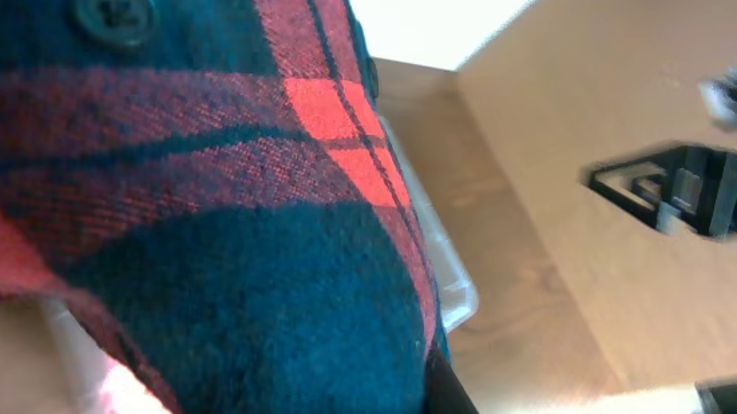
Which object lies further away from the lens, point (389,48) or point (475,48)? Point (475,48)
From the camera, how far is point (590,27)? 32.7 inches
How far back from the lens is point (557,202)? 37.0 inches
